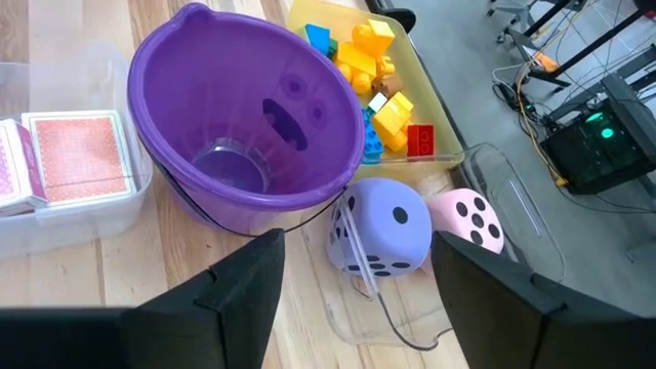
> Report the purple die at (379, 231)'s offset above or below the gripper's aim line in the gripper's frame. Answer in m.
down 0.086
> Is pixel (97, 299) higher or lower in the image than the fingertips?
Lower
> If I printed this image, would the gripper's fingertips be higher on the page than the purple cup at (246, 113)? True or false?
False
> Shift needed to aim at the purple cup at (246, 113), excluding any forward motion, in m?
left 0.093 / up 0.006
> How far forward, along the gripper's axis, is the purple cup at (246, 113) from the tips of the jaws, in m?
0.245
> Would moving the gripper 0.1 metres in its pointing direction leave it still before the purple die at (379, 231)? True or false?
True
